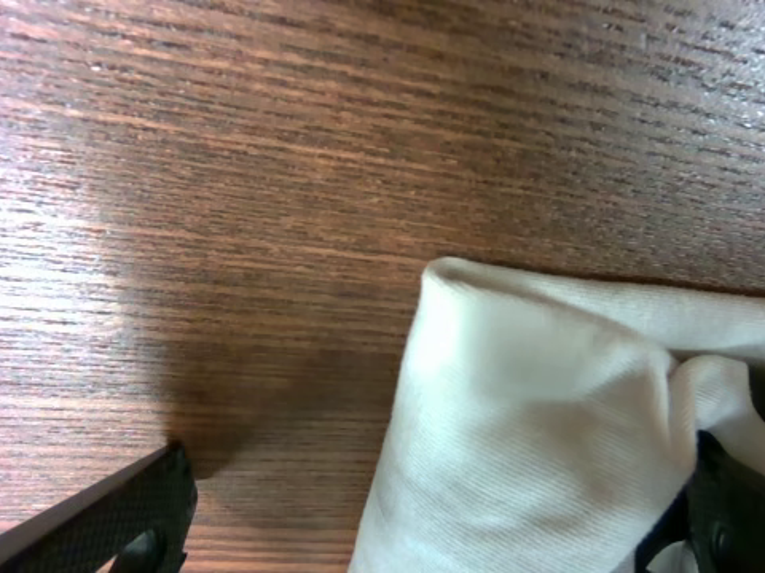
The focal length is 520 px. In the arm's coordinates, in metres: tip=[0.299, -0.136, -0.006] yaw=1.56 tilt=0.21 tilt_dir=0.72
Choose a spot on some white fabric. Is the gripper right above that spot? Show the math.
White fabric: at (555, 408)
Where the gripper would land: (435, 471)
Offset right in the image ~ 0.019 m
Offset up in the image ~ 0.019 m
Image right, in the arm's axes = (cos(yaw), sin(yaw)) = (cos(1.56), sin(1.56)) = (0.011, 1.000)
Image up, in the arm's axes = (-sin(yaw), cos(yaw)) = (-1.000, 0.011)
Move = offset right * image right + offset up * image up = 0.019 * (0.011, 1.000) + 0.019 * (-1.000, 0.011) = (-0.019, 0.019) m
Target = tip + move = (0.299, -0.136) + (-0.019, 0.019) = (0.280, -0.117) m
Length of the move = sqrt((-0.019)**2 + 0.019**2) = 0.027 m
Lined up (within 0.02 m)? 0.027 >= 0.02, so no
